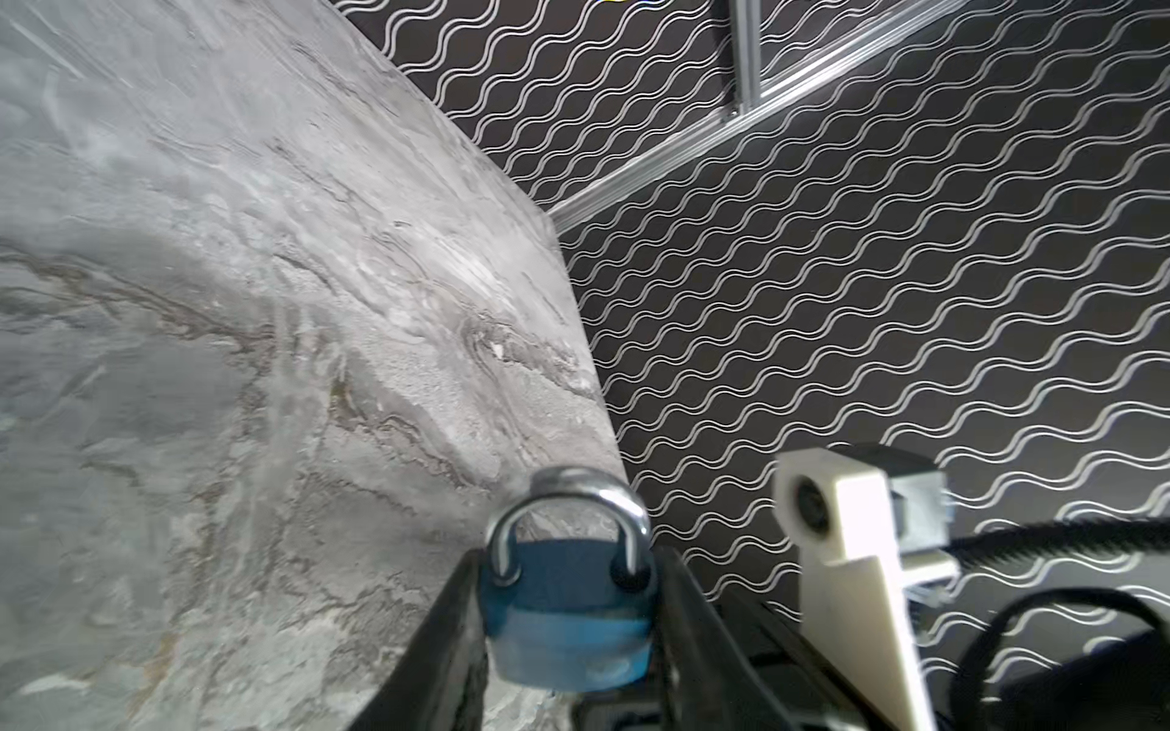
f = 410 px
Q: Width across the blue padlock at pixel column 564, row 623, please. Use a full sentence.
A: In reality, the blue padlock at pixel column 564, row 623 is 36 millimeters wide.
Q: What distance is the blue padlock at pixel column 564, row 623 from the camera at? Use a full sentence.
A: Seen from the camera, the blue padlock at pixel column 564, row 623 lies at a depth of 80 millimeters.
